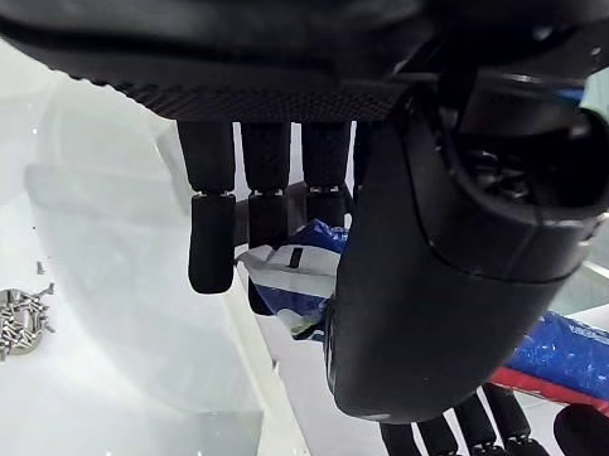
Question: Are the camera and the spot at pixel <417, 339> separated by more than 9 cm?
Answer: no

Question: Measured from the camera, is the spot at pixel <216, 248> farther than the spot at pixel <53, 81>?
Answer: no

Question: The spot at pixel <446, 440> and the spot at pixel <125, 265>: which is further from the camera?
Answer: the spot at pixel <125, 265>

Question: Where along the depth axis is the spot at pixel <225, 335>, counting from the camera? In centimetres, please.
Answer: 44.7 cm

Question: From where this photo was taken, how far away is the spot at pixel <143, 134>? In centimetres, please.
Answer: 42.2 cm

